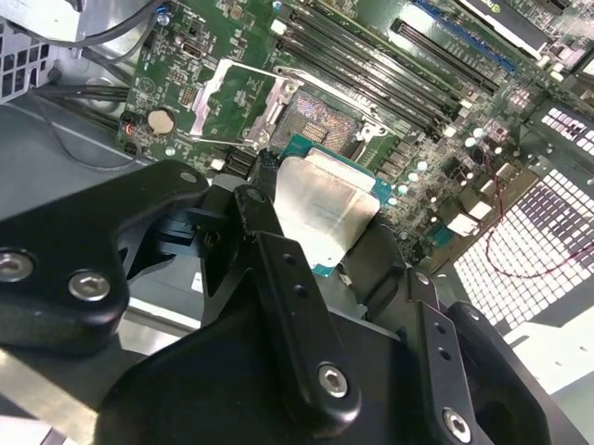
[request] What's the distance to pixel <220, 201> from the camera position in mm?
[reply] around 110 millimeters
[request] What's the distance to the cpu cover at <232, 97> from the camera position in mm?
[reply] around 286 millimeters
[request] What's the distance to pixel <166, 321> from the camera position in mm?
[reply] around 212 millimeters
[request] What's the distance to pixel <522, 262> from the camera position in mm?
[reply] around 265 millimeters
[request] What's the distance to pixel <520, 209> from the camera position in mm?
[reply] around 286 millimeters
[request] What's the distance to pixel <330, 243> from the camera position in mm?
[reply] around 152 millimeters
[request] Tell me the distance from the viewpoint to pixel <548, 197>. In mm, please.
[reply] around 269 millimeters
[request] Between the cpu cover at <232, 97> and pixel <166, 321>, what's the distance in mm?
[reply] around 172 millimeters
